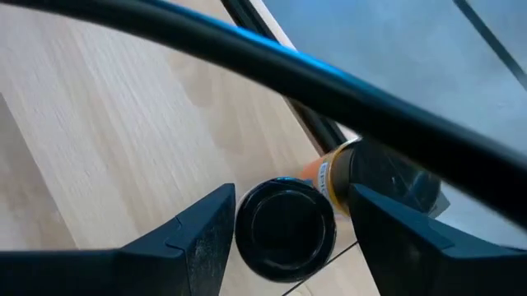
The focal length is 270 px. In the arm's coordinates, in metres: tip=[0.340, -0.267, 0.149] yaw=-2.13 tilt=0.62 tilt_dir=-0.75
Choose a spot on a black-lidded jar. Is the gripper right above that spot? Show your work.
Black-lidded jar: at (286, 228)
Where the gripper would land: (291, 195)
Gap right in the picture ≈ -0.001 m
Gap up in the picture ≈ -0.013 m
Picture right, in the arm's axes = (cos(yaw), sin(yaw)) = (cos(-2.13), sin(-2.13)) = (-0.531, -0.848)
Picture up, in the arm's axes = (-sin(yaw), cos(yaw)) = (0.848, -0.531)
Move = gap right * picture right + gap up * picture up = -0.001 * (-0.531, -0.848) + (-0.013) * (0.848, -0.531) = (-0.010, 0.008) m
New position = tip + move = (0.340, -0.267) + (-0.010, 0.008) = (0.330, -0.259) m
Distance to move = sqrt((-0.010)^2 + 0.008^2) = 0.013 m
Lined up (within 0.02 m)? 0.013 < 0.02, so yes
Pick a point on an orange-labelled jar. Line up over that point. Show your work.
Orange-labelled jar: at (330, 178)
Where the gripper would land: (291, 195)
Gap right in the picture ≈ 0.023 m
Gap up in the picture ≈ 0.010 m
Picture right, in the arm's axes = (cos(yaw), sin(yaw)) = (cos(-2.13), sin(-2.13)) = (-0.531, -0.848)
Picture up, in the arm's axes = (-sin(yaw), cos(yaw)) = (0.848, -0.531)
Move = gap right * picture right + gap up * picture up = 0.023 * (-0.531, -0.848) + 0.010 * (0.848, -0.531) = (-0.004, -0.025) m
New position = tip + move = (0.340, -0.267) + (-0.004, -0.025) = (0.336, -0.292) m
Distance to move = sqrt((-0.004)^2 + (-0.025)^2) = 0.025 m
Already lined up (within 0.02 m)? 0.025 >= 0.02, so no
